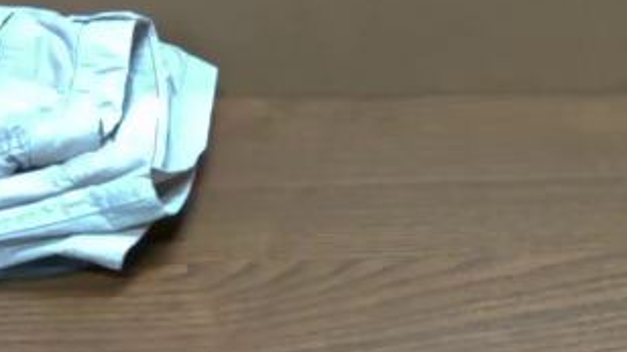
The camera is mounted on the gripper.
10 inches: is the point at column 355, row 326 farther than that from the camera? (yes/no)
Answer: yes
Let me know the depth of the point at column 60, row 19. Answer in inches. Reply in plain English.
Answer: The camera sees the point at column 60, row 19 at a depth of 21.0 inches.
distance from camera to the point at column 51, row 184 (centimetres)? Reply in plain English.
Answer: The estimated depth of the point at column 51, row 184 from the camera is 39.1 centimetres.
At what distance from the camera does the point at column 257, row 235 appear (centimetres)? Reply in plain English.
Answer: Measured from the camera, the point at column 257, row 235 is 43.3 centimetres away.
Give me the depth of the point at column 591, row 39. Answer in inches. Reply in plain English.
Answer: The z-distance from the camera to the point at column 591, row 39 is 23.2 inches.
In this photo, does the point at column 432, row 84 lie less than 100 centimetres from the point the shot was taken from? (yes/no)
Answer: yes
